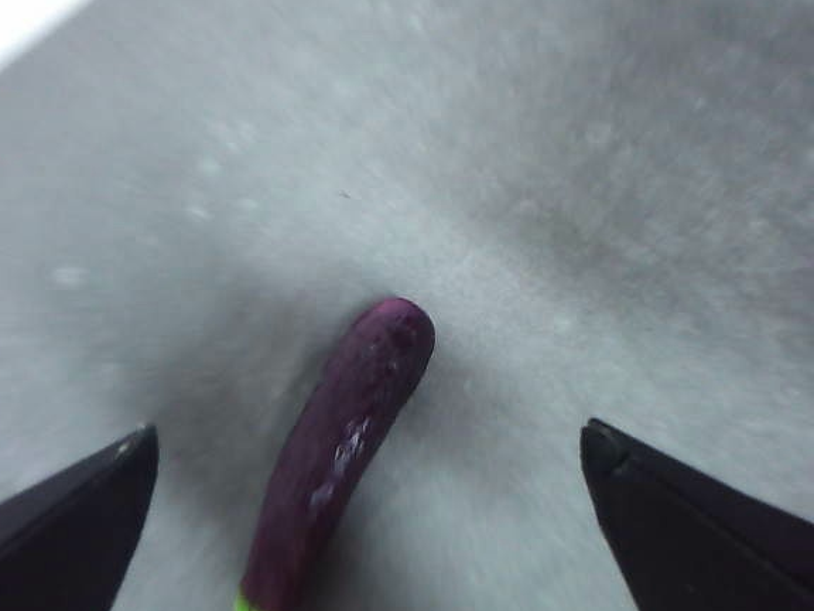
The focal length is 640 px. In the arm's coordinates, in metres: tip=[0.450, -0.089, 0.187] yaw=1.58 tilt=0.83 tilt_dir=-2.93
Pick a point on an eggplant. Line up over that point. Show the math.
Eggplant: pixel (372, 372)
Where the gripper would land: (460, 538)
Offset right in the picture ≈ -0.031 m
Offset up in the picture ≈ 0.068 m
Picture right, in the arm's axes = (cos(yaw), sin(yaw)) = (cos(1.58), sin(1.58)) = (-0.009, 1.000)
Picture up, in the arm's axes = (-sin(yaw), cos(yaw)) = (-1.000, -0.009)
Move = offset right · picture right + offset up · picture up = -0.031 · (-0.009, 1.000) + 0.068 · (-1.000, -0.009) = (-0.068, -0.032) m
New position = tip + move = (0.450, -0.089) + (-0.068, -0.032) = (0.382, -0.121) m
Distance to move = √((-0.068)² + (-0.032)²) = 0.075 m
Lined up before the move (within 0.02 m)? 0.075 ≥ 0.02, so no
